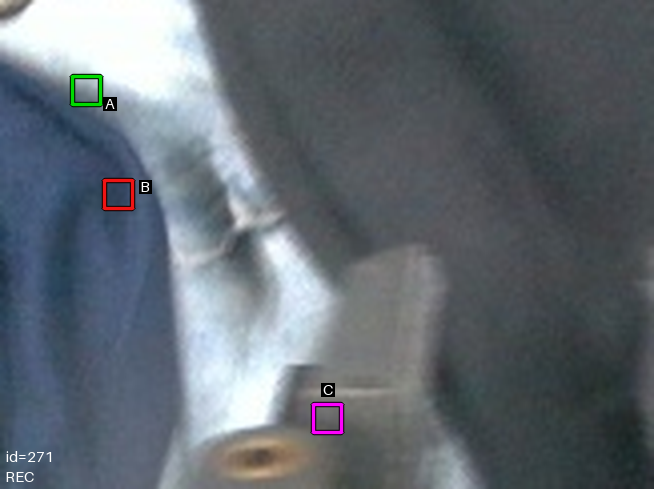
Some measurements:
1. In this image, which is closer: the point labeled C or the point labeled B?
point labeled C
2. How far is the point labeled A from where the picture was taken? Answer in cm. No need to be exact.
29
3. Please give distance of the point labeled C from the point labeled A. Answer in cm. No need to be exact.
23
